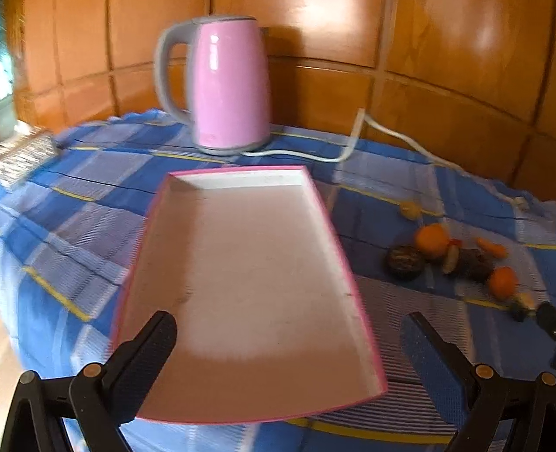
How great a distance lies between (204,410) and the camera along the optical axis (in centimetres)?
14.8

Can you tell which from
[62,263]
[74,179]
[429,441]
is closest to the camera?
[429,441]

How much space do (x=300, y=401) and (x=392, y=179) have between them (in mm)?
365

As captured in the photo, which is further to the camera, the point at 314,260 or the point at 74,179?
the point at 74,179

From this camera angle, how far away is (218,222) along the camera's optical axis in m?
0.301

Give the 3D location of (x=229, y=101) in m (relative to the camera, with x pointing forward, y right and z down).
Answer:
(0.387, -0.077, -0.196)

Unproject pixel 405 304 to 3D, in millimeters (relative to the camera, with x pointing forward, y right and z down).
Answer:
(227, 121, 75)

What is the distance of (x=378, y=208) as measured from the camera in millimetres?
344

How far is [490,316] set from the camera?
211mm

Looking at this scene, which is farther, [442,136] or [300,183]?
[442,136]

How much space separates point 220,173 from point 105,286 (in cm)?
20.1

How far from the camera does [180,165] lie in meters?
0.418

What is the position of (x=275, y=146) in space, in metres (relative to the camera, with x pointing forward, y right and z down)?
(0.467, -0.004, -0.141)

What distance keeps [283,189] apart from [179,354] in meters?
0.242

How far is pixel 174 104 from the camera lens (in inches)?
15.28

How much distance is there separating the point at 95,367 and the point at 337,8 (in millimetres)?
595

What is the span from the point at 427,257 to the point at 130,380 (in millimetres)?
291

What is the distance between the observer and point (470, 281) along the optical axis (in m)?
0.251

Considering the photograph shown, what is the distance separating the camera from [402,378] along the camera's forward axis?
0.549 feet

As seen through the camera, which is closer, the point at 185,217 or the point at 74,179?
the point at 185,217

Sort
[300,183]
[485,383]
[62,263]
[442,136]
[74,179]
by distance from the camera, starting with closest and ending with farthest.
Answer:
1. [485,383]
2. [62,263]
3. [300,183]
4. [74,179]
5. [442,136]

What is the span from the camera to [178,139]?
503 millimetres

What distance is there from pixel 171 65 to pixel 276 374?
70.3cm
